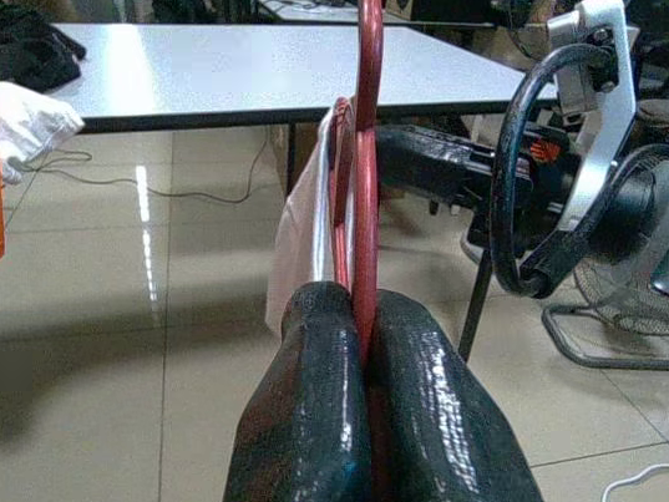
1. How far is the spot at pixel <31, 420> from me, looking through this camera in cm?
99.1 cm
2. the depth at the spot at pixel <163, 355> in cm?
117.0 cm
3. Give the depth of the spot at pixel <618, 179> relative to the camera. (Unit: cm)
20.2 cm
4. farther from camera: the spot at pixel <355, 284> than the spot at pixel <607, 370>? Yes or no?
No
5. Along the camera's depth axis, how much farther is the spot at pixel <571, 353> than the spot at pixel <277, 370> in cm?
124.4 cm
